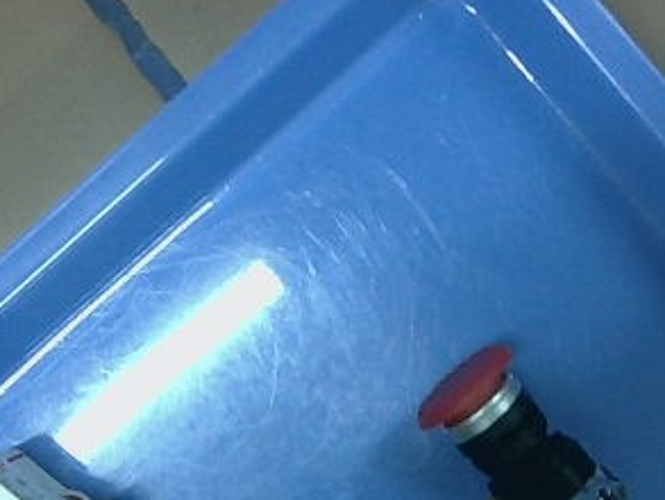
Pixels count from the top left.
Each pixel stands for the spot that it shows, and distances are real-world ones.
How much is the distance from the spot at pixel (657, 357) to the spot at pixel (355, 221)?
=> approximately 11.0 cm
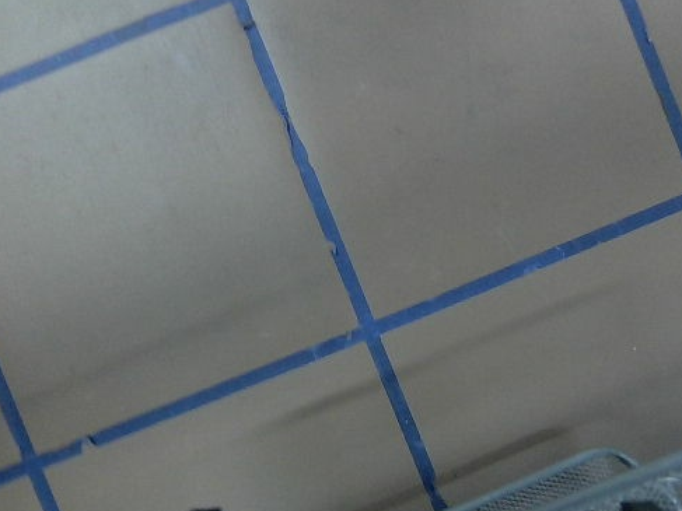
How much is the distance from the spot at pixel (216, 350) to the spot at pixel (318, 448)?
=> approximately 9.3 cm
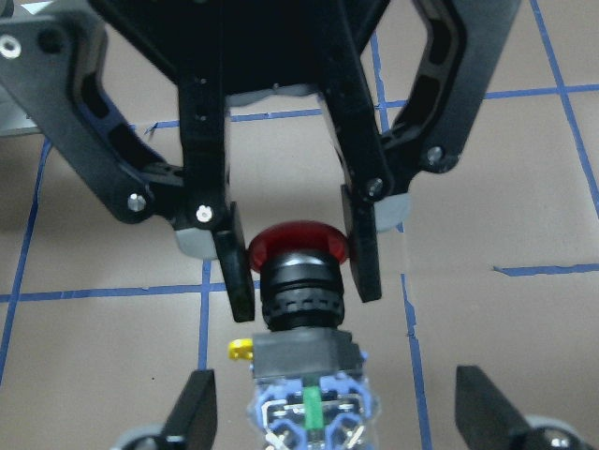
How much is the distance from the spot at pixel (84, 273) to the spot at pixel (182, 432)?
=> approximately 50.3 cm
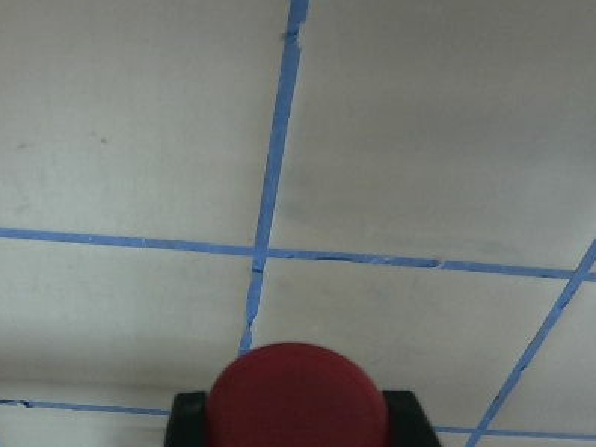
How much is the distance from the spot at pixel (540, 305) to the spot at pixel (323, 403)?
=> approximately 46.2 cm
